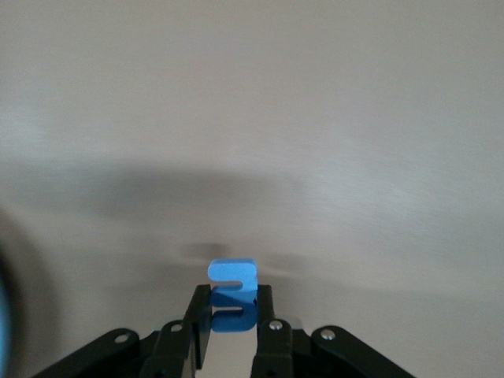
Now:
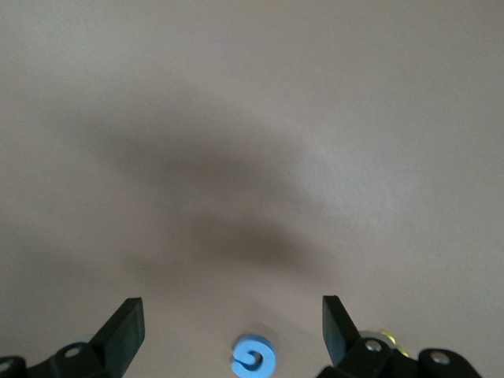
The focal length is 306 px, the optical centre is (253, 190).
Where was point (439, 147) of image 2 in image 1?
out of view
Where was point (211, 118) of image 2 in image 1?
[394, 244]
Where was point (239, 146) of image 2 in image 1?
[433, 260]
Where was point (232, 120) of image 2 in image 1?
[416, 238]
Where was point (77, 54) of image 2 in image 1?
[232, 234]
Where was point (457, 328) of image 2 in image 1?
out of view
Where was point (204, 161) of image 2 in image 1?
[403, 288]
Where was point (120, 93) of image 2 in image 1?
[292, 255]
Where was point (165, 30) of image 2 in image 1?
[315, 176]
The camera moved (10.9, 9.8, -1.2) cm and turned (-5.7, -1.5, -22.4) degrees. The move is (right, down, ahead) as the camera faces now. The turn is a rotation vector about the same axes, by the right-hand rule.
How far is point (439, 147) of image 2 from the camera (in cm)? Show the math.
Match in image 1: out of view, so can't triangulate
Depth: about 20.4 cm
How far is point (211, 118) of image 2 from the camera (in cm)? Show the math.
Match in image 1: (394, 244)
Lens distortion: small
With the camera's turn undone = (394, 244) rotated by (5.7, 1.5, 22.4) degrees = (375, 265)
Disparity in x = 375 - 211 = 164 px
Pixels from centre = 375 - 253 = 122 px
Depth = (focal length * move right - pixels from centre * move ahead) / disparity = (306 * 10.9 - 122 * (-1.2)) / 164 = (3335.4 - (-146.4)) / 164 = 3481.8 / 164 = 21.2 cm
